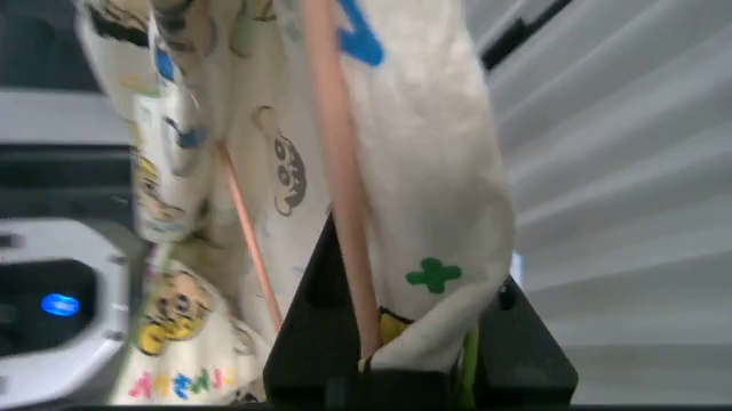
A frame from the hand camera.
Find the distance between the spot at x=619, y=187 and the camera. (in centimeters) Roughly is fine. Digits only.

110

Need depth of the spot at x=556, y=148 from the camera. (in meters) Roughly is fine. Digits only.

1.29

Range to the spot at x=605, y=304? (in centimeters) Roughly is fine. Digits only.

113

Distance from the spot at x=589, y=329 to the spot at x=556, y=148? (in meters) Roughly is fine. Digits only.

0.61

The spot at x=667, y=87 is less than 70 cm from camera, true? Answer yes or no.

no

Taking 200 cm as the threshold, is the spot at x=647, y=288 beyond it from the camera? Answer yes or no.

no

